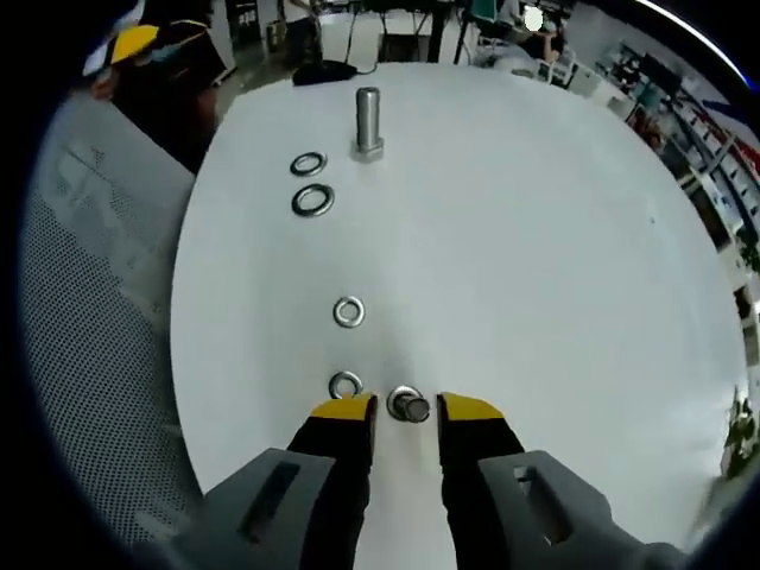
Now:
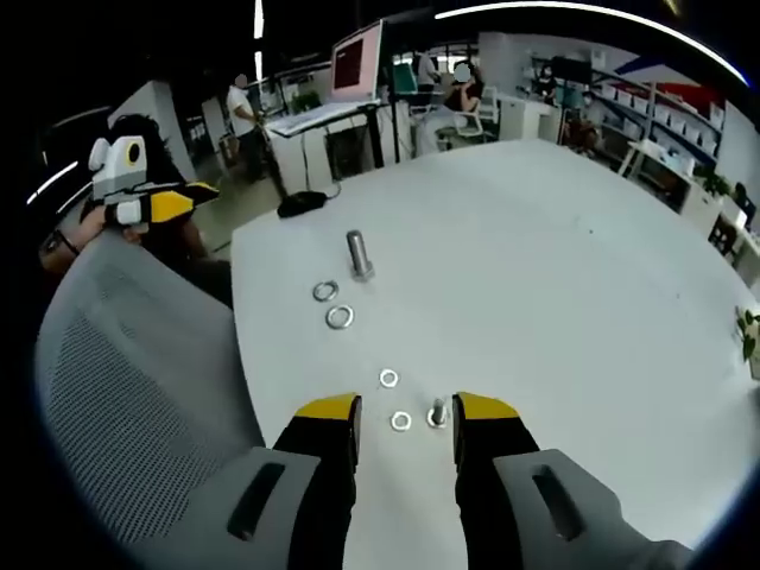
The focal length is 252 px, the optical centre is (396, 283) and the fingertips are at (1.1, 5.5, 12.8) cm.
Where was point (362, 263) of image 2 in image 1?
[370, 135]
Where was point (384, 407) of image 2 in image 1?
[330, 357]
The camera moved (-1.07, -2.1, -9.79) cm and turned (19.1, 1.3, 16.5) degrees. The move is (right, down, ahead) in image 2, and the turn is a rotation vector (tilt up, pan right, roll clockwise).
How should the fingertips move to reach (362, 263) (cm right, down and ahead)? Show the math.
In image 1: (370, 135)
Lens distortion: too large to triangulate
Depth: about 31.6 cm
Right of the camera = (x - centre x) * depth / focal length = (362 - 396) * 31.6 / 252 = -4.3 cm
Down from the camera = (y - centre y) * depth / focal length = (263 - 283) * 31.6 / 252 = -2.5 cm
Offset = (right, down, depth) - fingertips = (-4.3, -2.5, 31.6) - (1.1, 5.5, 12.8) = (-5.4, -8.0, 18.8) cm
Would the fingertips close on that exact spot? no
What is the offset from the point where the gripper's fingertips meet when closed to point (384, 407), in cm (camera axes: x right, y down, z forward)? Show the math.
In image 1: (330, 357)
Lens distortion: too large to triangulate
Depth: about 21.4 cm
Right of the camera: about -1.2 cm
Down from the camera: about 11.6 cm
Offset = (right, down, depth) - fingertips = (-1.2, 11.6, 21.4) - (1.1, 5.5, 12.8) = (-2.3, 6.1, 8.6) cm
Would the fingertips close on that exact spot? no
